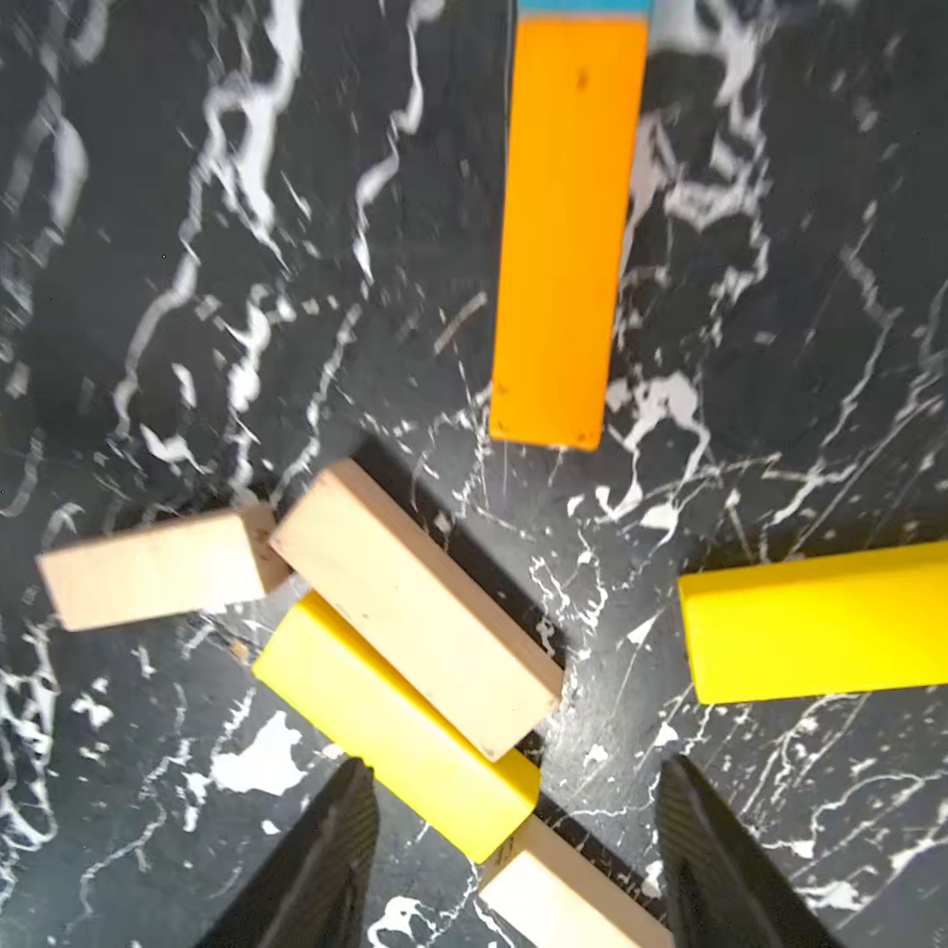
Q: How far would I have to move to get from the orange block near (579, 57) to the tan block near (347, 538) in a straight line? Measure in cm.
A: Close to 12.1 cm.
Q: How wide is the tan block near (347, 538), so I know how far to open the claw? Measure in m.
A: Probably around 0.032 m.
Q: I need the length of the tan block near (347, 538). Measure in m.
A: About 0.088 m.
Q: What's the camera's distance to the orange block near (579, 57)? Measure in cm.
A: Depth: 11.4 cm.
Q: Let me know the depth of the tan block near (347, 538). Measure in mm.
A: 147 mm from the camera.
